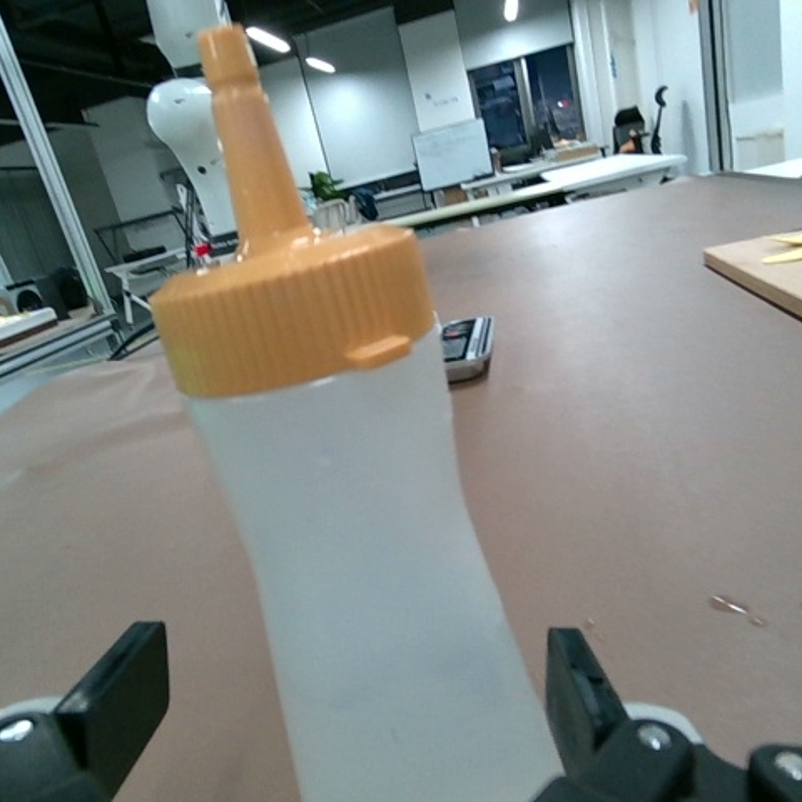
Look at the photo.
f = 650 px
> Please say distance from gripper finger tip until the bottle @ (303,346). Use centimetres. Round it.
9 cm
